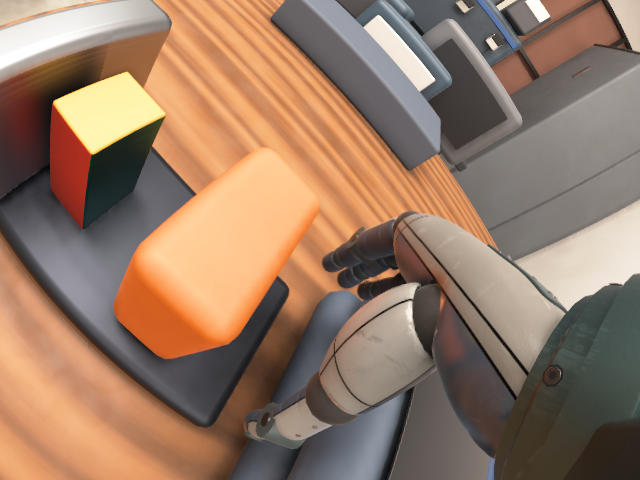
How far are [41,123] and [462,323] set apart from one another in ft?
0.678

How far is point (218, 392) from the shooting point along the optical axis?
176mm

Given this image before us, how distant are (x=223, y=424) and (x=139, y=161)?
0.192 metres

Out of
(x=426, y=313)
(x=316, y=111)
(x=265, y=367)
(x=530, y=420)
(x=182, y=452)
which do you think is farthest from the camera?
(x=316, y=111)

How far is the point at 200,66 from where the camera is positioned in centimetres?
32.9

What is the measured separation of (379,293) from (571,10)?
2817 mm

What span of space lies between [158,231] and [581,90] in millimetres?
1976

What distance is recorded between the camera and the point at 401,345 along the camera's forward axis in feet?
0.250

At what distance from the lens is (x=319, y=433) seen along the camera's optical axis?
160 millimetres

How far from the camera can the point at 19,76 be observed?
0.072 meters

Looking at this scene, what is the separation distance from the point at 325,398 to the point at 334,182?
35.5cm

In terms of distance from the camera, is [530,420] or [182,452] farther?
[182,452]

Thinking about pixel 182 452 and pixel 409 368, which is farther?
pixel 182 452

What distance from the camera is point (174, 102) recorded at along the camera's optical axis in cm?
28.0

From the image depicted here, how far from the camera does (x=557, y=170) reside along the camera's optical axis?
1350mm

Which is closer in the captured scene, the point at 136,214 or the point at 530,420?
the point at 530,420

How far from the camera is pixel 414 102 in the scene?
2.006 ft

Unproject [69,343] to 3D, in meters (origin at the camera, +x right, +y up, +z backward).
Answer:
(-0.162, -0.067, -0.144)

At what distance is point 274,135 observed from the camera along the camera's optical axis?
1.221ft

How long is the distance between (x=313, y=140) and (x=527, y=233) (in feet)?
5.976

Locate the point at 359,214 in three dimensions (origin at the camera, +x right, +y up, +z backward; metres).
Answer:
(0.056, 0.036, -0.430)

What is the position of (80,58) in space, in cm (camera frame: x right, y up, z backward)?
(-11.9, 9.0, -10.0)

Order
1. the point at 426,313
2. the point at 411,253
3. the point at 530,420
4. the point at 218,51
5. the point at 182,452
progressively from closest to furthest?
1. the point at 530,420
2. the point at 426,313
3. the point at 411,253
4. the point at 182,452
5. the point at 218,51
